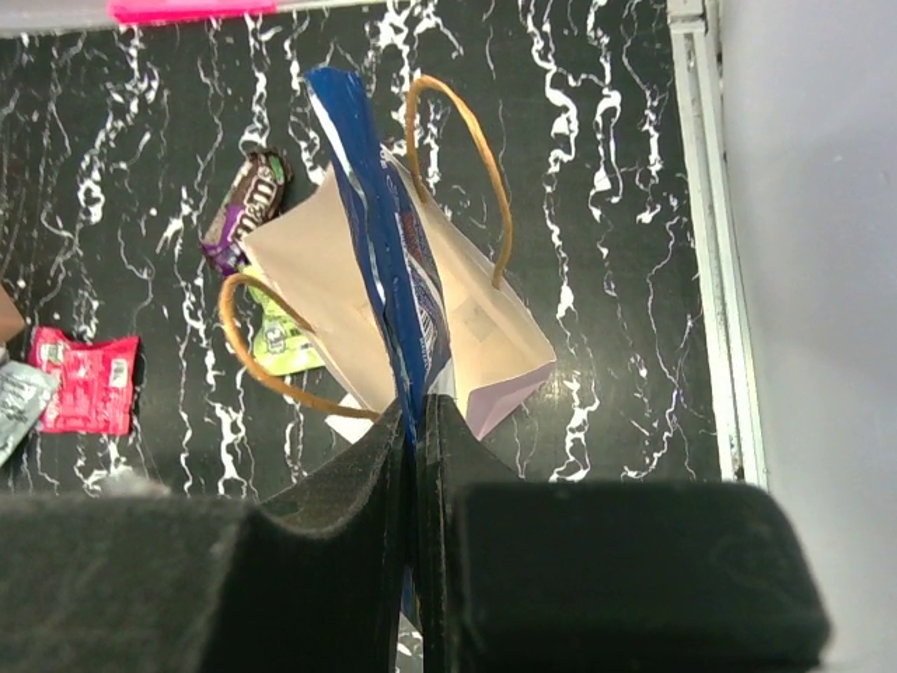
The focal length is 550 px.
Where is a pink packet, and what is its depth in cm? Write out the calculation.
Pixel: (91, 400)
Endpoints: (76, 431), (84, 344)
Span in pixels = sqrt((84 - 76)**2 + (431 - 344)**2) = 87 px
Physical span ~ 7.4 cm
Distance from the camera = focal length * physical span / span in pixels = 550 * 7.4 / 87 = 46.8 cm
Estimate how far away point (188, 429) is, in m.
0.46
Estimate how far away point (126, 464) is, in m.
0.46
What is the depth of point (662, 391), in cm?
43.9
